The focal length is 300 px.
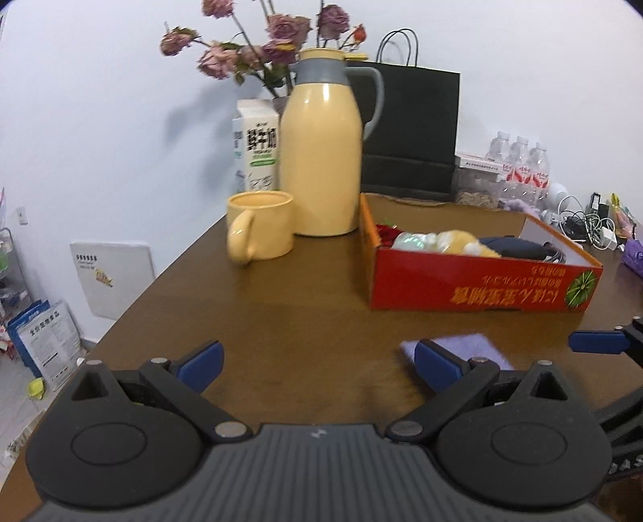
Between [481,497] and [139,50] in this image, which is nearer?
[481,497]

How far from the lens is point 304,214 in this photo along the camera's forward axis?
467 millimetres

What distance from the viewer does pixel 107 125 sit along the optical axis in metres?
0.657

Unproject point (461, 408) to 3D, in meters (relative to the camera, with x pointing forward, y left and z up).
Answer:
(0.066, -0.037, -0.037)

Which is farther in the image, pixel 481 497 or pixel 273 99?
pixel 273 99

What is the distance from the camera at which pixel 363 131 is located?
1.453 feet

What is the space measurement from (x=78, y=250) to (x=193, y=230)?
544 mm

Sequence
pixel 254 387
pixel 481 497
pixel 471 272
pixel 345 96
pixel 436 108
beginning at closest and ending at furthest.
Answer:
pixel 481 497 → pixel 254 387 → pixel 471 272 → pixel 345 96 → pixel 436 108

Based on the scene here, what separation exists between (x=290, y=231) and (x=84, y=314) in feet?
3.822

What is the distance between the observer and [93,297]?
0.940 m

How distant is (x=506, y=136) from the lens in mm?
569

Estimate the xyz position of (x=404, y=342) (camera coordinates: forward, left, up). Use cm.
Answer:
(26.1, -7.7, -6.8)

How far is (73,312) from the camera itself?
1.010 metres

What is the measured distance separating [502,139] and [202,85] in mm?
752

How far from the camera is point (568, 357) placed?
223mm

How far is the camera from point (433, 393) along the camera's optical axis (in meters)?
0.206

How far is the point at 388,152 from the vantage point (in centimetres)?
56.1

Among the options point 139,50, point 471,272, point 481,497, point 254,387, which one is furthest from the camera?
point 139,50

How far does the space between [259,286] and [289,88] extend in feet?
1.336

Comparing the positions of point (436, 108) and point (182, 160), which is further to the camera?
point (182, 160)

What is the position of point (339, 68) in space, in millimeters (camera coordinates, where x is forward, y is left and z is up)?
(393, -31, 311)

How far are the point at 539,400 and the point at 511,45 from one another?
84.9 cm

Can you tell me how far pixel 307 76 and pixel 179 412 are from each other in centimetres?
47.1
